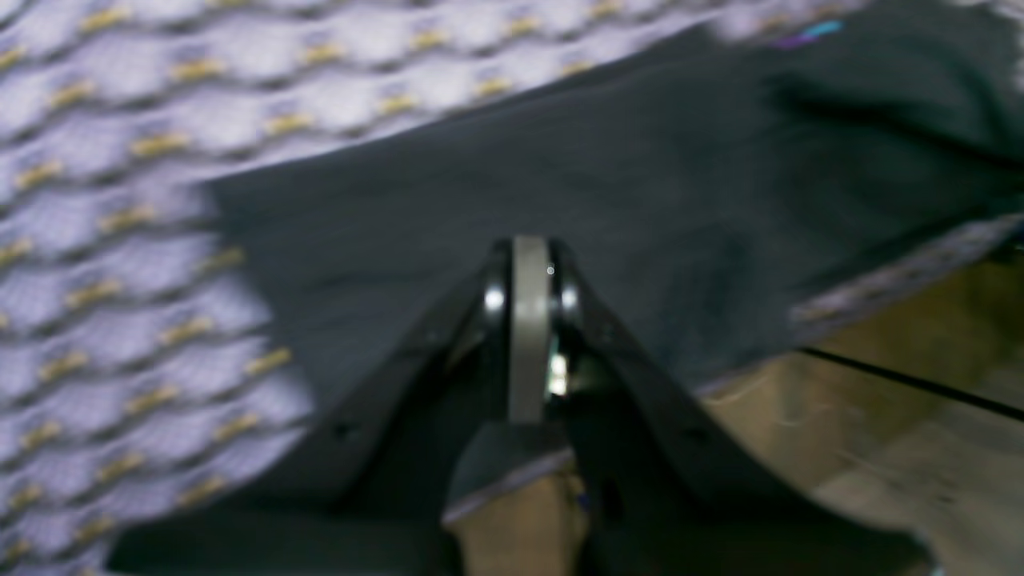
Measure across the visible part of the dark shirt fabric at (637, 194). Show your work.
Real size ≈ 14.2 cm
Opposite edges: (598, 69), (698, 386)
Apparent size = √((698 − 598)² + (386 − 69)²) = 332 px
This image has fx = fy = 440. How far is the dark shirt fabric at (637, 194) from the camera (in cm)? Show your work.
Depth = focal length × real size ÷ apparent size = 440 × 14.2 ÷ 332 = 18.8 cm
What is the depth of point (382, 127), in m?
0.161
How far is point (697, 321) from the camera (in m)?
0.193
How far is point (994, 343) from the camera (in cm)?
161.9
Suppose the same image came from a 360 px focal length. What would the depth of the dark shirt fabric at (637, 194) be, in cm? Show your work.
Depth = focal length × real size ÷ apparent size = 360 × 14.2 ÷ 332 = 15.4 cm
